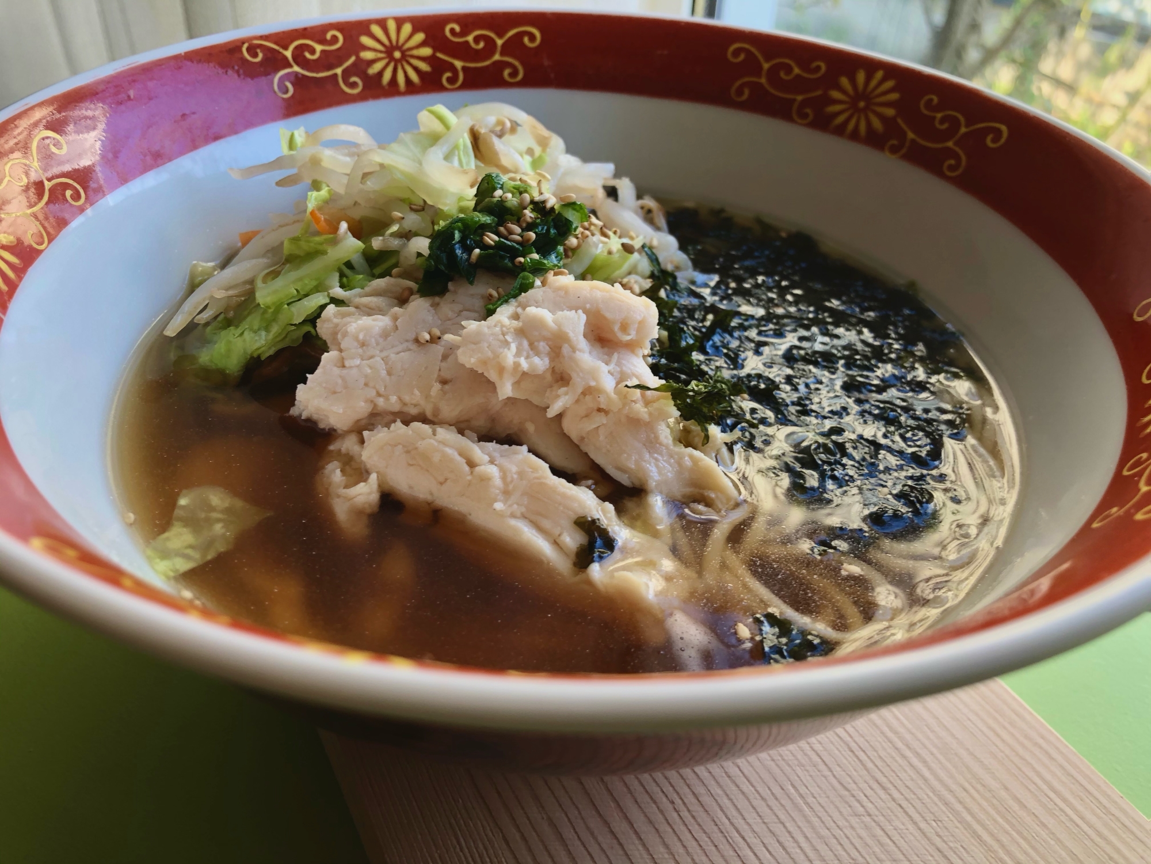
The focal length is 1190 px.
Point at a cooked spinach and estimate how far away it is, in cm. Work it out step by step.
Location: (498, 247)
Edges: (423, 265), (582, 206)
Size in the image = √((582 − 423)² + (265 − 206)²) = 170 px
Actual size ≈ 3.0 cm
Depth = focal length × actual size ÷ size in the image = 1190 × 3.0 ÷ 170 = 21.0 cm
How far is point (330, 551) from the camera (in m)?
0.188
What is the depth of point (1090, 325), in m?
0.201
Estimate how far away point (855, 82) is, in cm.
25.3
